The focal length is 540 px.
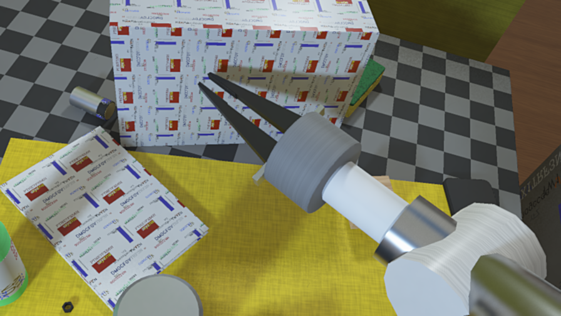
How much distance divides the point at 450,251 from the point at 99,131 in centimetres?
44.3

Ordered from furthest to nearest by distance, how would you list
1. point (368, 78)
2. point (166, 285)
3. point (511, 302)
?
point (368, 78) → point (166, 285) → point (511, 302)

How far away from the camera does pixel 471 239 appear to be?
43.2 cm

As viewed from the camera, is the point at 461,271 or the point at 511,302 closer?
the point at 511,302

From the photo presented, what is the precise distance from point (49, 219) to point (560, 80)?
2.426 meters

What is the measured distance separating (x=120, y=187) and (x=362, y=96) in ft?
1.158

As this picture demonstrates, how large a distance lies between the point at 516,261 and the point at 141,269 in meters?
0.365

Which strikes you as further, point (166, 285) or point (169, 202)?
point (169, 202)

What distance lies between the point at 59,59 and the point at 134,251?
31.4 centimetres

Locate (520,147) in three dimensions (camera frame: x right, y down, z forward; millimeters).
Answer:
(954, -41, 2132)

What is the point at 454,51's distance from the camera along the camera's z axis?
104.8 cm

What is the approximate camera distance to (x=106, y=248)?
575 mm

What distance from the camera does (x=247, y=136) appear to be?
1.716 ft

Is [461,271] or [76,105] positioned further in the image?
[76,105]

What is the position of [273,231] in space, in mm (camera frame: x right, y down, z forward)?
(-9, 87, 634)

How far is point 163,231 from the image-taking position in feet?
1.962

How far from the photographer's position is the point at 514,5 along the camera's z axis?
0.948 meters

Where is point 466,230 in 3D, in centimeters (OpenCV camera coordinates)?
(15.3, 5.9, 44.1)

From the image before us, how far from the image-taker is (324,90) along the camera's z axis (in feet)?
2.110

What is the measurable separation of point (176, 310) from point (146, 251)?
0.482 feet

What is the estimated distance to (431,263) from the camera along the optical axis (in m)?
0.415

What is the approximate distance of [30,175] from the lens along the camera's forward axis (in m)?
0.610

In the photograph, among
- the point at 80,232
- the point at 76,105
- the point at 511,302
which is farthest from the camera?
the point at 76,105
